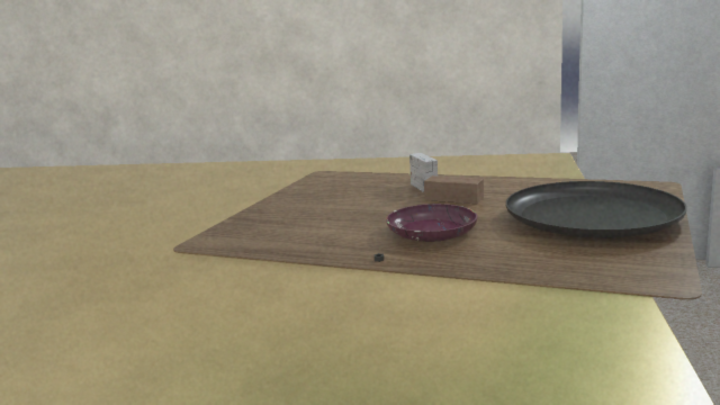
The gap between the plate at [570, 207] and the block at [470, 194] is 4.6 cm.
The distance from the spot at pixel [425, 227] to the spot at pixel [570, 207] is 17.2 cm.
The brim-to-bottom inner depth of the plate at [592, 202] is 1.4 cm.
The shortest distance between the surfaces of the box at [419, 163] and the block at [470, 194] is 0.8 cm.
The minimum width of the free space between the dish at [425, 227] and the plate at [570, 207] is 3.6 cm.
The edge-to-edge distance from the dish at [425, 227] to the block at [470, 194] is 6.2 cm.
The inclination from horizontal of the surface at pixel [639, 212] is 0 deg.
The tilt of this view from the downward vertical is 74 deg.
